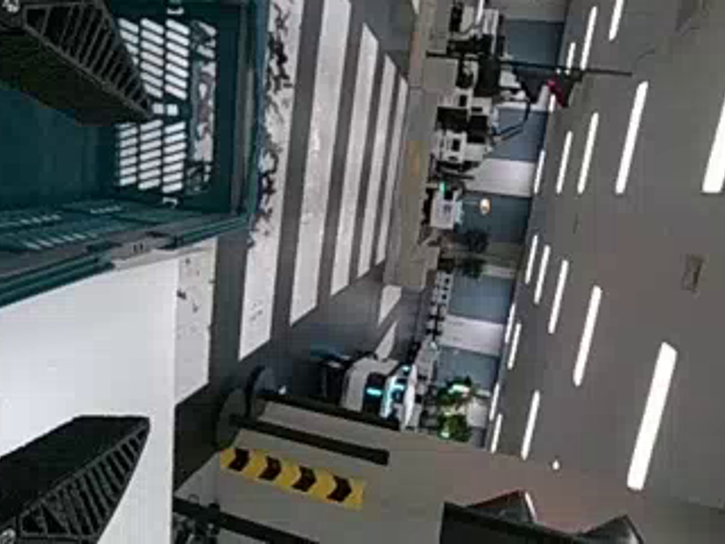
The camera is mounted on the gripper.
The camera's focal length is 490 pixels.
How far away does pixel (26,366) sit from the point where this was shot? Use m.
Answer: approx. 0.419 meters
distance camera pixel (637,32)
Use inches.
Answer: approx. 247.4 inches
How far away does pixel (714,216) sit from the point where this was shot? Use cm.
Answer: approx. 351.1 centimeters
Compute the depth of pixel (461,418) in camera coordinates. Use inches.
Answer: approx. 402.5 inches
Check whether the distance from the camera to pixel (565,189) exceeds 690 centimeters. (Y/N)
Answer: Y
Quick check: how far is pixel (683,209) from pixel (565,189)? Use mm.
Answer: approx. 5647 millimeters
